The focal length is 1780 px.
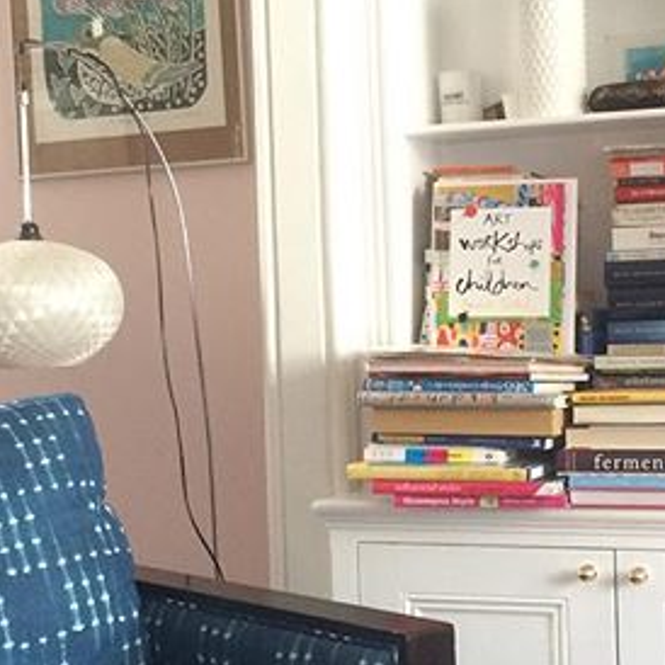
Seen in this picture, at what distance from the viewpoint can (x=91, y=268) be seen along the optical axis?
115 inches

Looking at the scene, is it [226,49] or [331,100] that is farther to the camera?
[226,49]

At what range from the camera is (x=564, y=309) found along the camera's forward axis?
284cm

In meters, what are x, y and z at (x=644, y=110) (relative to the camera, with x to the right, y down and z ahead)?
(0.49, -0.35, 2.79)

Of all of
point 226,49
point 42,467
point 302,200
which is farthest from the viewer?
point 226,49

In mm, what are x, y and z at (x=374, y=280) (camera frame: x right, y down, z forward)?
(69, -84, 2877)

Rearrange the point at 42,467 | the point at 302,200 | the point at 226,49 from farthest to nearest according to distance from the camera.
the point at 226,49, the point at 302,200, the point at 42,467

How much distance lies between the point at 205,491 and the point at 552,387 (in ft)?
3.66

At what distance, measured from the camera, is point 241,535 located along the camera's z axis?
3.49 metres

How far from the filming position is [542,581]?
8.56 ft

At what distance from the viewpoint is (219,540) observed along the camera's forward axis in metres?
3.51

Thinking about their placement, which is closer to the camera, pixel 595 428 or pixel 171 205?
pixel 595 428

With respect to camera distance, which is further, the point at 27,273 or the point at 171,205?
the point at 171,205

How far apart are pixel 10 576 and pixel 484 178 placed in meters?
1.10

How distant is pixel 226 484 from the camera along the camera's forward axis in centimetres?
350

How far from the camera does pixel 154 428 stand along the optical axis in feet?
11.7

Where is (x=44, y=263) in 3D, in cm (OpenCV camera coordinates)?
(-46, -11, 285)

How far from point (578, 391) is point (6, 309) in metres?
0.91

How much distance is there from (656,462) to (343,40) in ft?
2.72

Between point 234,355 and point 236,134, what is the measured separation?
429 millimetres

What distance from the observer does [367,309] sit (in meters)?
2.86

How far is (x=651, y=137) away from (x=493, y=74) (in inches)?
11.8

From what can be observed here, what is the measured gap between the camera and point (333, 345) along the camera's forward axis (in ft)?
9.18
